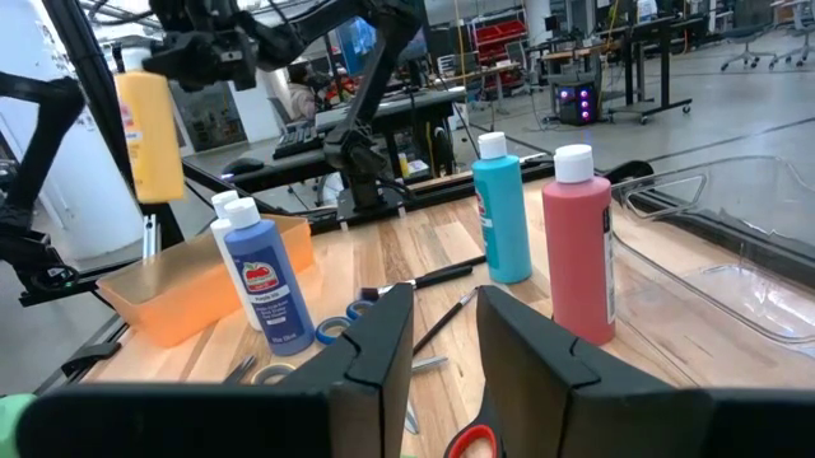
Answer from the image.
What left/right and up/down correction puts the white cap at (573, 154) dead ahead of the jaws?

right: 10.9 cm / up: 0.3 cm

Determine the left-right offset of the pink bottle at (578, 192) from the fingertips.

right: 11.2 cm

How far forward until the jaws are level with the pink bottle?

about 19.2 cm

Looking down the gripper's axis, how far ahead of the tips is the white cap at (573, 154)?

about 20.3 cm

